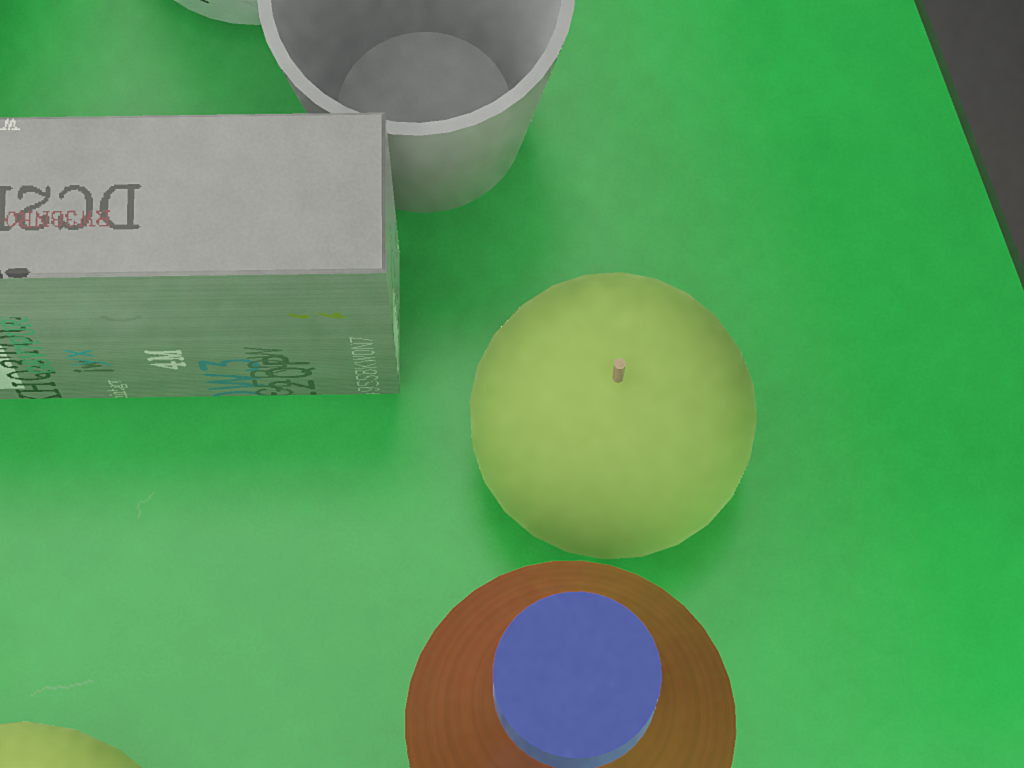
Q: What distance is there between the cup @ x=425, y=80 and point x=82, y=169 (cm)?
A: approximately 12.6 cm
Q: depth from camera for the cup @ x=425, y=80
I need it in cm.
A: approximately 70.1 cm
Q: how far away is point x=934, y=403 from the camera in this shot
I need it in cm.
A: approximately 68.1 cm
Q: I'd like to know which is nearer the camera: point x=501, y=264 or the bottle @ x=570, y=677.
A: the bottle @ x=570, y=677
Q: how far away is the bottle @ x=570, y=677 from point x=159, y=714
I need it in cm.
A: approximately 18.6 cm
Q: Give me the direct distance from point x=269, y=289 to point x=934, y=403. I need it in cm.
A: approximately 17.4 cm
